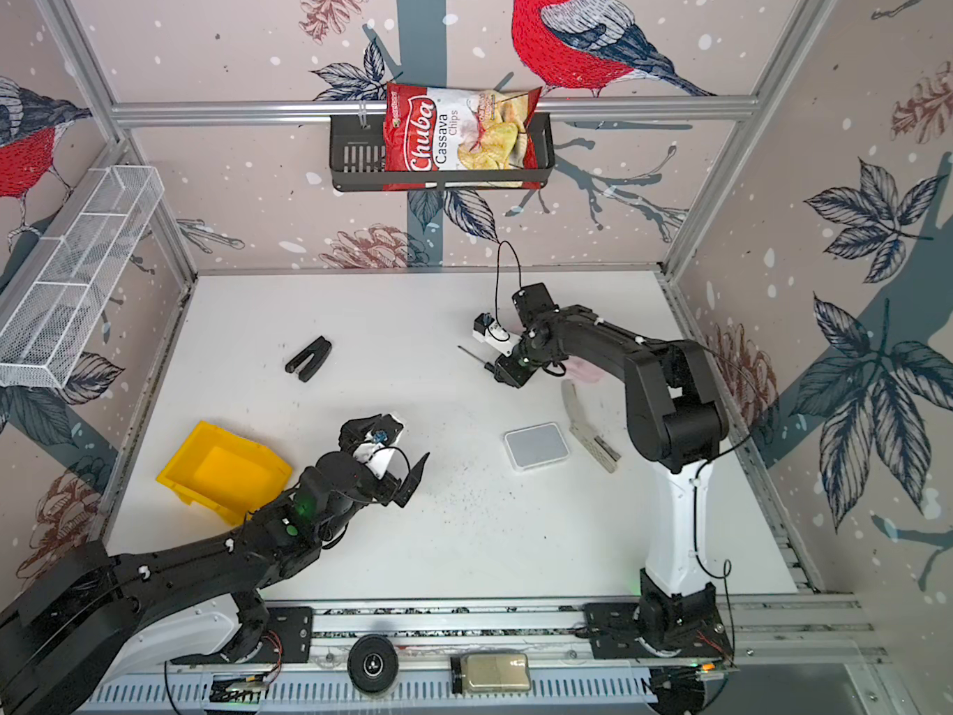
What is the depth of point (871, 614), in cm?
76.0
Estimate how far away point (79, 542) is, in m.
0.869
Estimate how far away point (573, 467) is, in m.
0.918
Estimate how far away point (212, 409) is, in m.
1.005
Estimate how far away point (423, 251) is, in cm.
123.6
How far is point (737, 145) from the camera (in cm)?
99.6
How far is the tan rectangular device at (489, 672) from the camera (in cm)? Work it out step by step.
True size ≈ 10.7 cm
Edge pixels: (450, 674), (528, 670)
Size in the image = √((528 - 450)² + (674 - 670)²) = 78 px
Focal length ≈ 510 px
Depth = focal length · true size / size in the image = 510 · 10.7 / 78 = 70.0 cm
